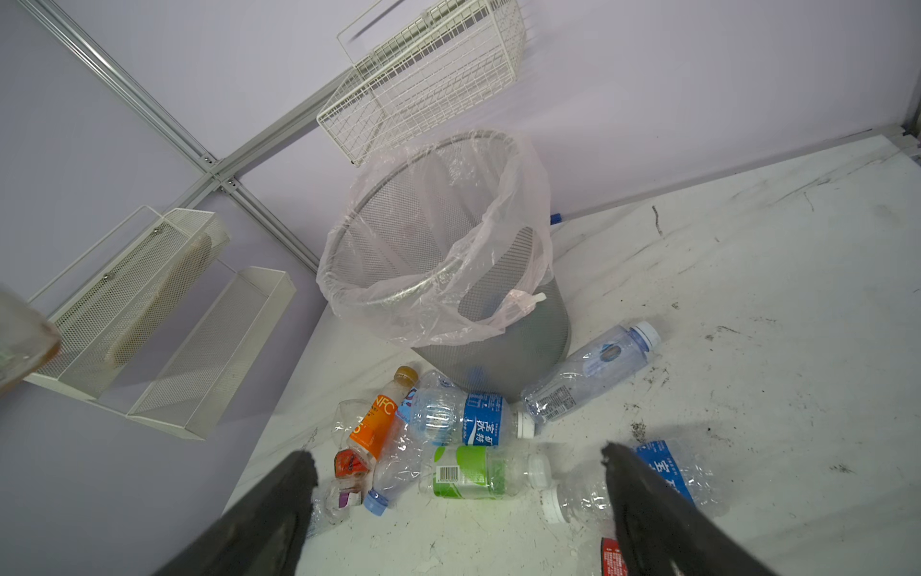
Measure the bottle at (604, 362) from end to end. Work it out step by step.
Real span ≈ 18.2 cm
Opposite edges: (528, 411), (655, 330)
Apparent span = sqrt((655 - 528)^2 + (411 - 330)^2) = 151 px
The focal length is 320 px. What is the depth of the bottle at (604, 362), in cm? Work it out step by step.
Distance from the camera = focal length * real span / apparent span = 320 * 18.2 / 151 = 38.6 cm
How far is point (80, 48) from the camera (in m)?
0.603
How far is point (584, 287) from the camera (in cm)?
53.3
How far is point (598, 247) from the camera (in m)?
0.567
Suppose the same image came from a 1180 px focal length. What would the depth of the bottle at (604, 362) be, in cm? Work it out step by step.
Distance from the camera = focal length * real span / apparent span = 1180 * 18.2 / 151 = 142.2 cm
